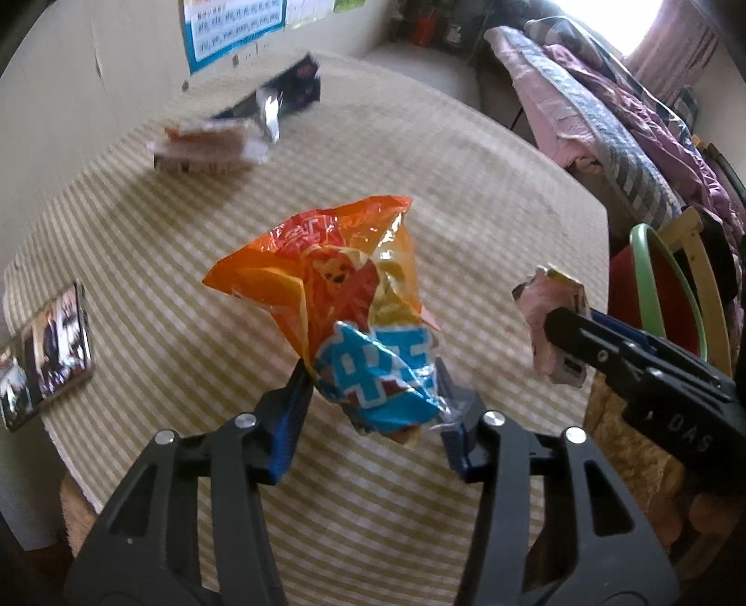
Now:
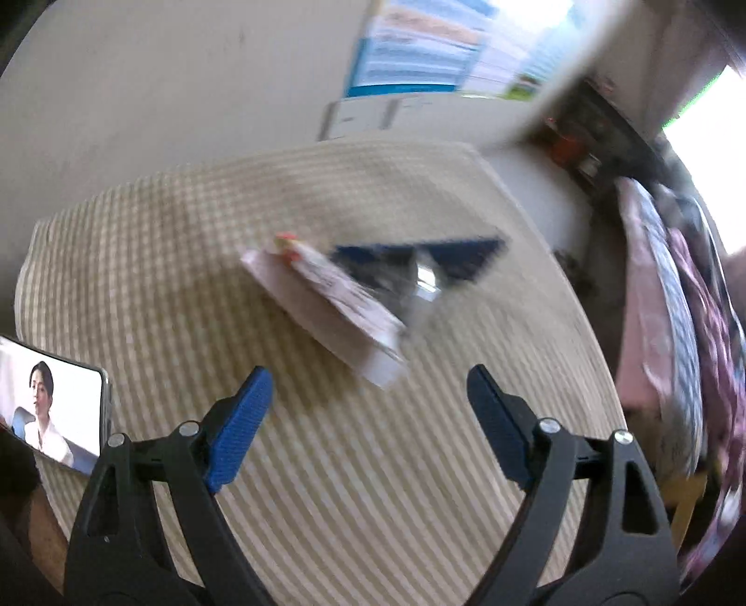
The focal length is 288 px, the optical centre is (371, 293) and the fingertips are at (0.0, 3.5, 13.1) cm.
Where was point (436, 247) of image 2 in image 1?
[270, 83]
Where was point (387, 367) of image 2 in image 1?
[256, 148]
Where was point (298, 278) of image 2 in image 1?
[182, 138]
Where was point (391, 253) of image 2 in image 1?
[239, 102]
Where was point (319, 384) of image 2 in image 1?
[223, 192]
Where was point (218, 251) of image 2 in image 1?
[133, 172]
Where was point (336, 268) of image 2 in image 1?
[205, 121]
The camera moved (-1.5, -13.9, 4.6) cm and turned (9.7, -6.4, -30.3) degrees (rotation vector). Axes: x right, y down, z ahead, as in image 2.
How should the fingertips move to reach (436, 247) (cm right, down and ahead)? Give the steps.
In image 1: (270, 83)
Lens distortion: too large to triangulate
Depth ~ 18.1 cm
Right of the camera ~ 4.2 cm
Down from the camera ~ -3.0 cm
Offset = (right, down, depth) - fingertips = (4.2, -3.0, 18.1) - (0.0, 3.5, 13.1) = (4.2, -6.5, 5.0) cm
Between the fingers? no
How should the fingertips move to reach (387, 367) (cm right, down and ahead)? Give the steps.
In image 1: (256, 148)
Lens distortion: too large to triangulate
Depth ~ 14.8 cm
Right of the camera = (x - centre x) * depth / focal length = (387 - 371) * 14.8 / 288 = 0.8 cm
Down from the camera = (y - centre y) * depth / focal length = (367 - 293) * 14.8 / 288 = 3.8 cm
Offset = (right, down, depth) - fingertips = (0.8, 3.8, 14.8) - (0.0, 3.5, 13.1) = (0.8, 0.3, 1.7) cm
Between the fingers? no
